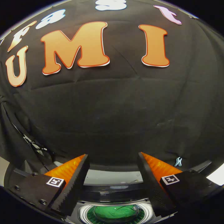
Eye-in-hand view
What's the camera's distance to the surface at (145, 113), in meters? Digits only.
0.614
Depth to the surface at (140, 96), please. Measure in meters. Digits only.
0.559
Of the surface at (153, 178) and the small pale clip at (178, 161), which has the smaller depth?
surface at (153, 178)
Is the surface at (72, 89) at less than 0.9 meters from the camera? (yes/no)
Yes.
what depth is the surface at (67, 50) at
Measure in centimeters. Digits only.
41.7
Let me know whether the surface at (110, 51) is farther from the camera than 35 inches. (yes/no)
No.
